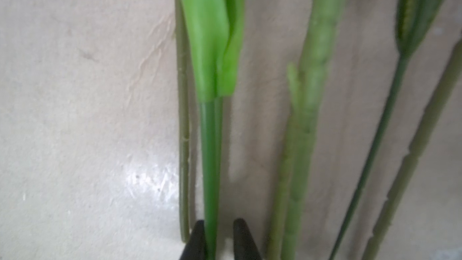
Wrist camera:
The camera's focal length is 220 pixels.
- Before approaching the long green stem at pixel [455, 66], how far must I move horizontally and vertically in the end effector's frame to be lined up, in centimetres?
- The gripper should go 8.4cm to the right and 6.4cm up.
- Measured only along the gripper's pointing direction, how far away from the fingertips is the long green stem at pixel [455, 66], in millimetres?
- Still 17mm.
